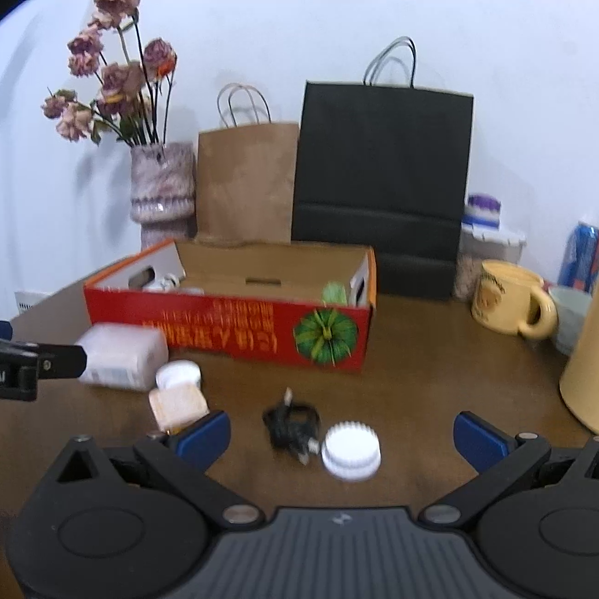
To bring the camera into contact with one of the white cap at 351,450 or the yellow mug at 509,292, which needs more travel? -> the yellow mug
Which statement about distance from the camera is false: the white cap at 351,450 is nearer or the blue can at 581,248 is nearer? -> the blue can is nearer
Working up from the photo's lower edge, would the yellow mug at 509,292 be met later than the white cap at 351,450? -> yes
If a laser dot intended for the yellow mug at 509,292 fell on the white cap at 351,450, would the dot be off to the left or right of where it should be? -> left
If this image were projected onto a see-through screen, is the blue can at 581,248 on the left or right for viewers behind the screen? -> left
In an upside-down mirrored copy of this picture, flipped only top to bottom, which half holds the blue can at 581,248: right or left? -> right
